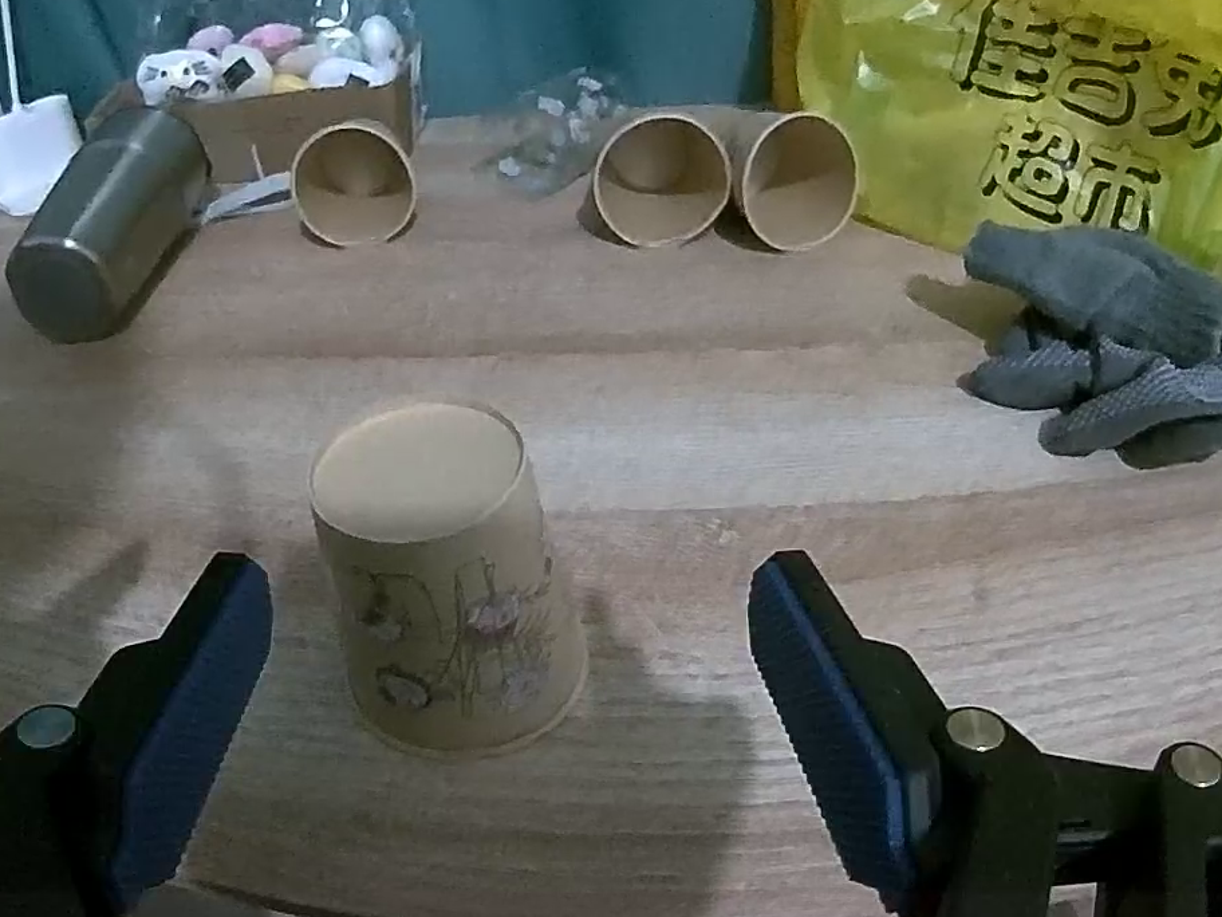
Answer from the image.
How wide does the paper cup measure?
Options: 2.2 inches | 1.2 inches
Answer:
2.2 inches
Determine whether the yellow bag or the paper cup is closer to the camera.
Options: the paper cup | the yellow bag
Answer:
the paper cup
How long would a straight line from the steel tumbler at x=107, y=243 to the paper cup at x=448, y=578 be?
Options: 8.7 inches | 12.3 inches
Answer:
12.3 inches
Work out how far the yellow bag at x=1057, y=69 is from the desk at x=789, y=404.
Options: 4.4 inches | 2.0 inches | 9.5 inches
Answer:
9.5 inches
